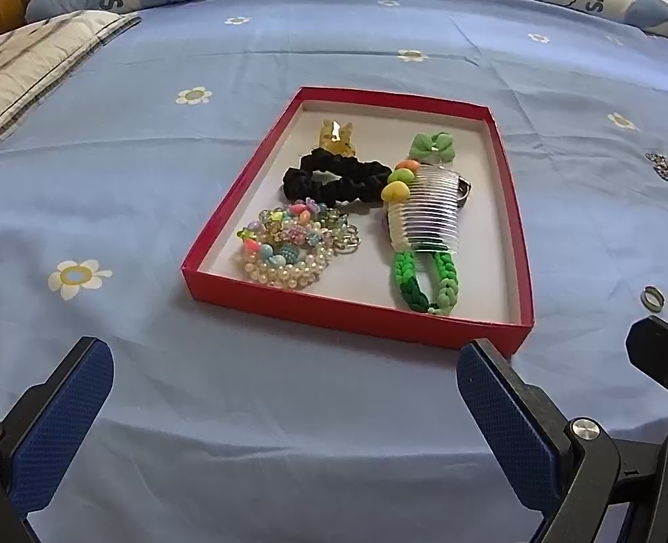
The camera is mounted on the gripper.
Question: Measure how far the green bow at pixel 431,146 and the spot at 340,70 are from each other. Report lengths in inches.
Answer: 8.7 inches

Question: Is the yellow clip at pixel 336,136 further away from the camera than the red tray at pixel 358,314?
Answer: yes

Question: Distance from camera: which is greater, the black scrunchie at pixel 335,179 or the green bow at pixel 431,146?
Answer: the green bow

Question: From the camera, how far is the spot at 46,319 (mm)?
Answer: 229 millimeters

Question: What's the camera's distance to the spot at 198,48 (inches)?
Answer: 22.2 inches

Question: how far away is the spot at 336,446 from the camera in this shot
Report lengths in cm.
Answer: 19.2 centimeters

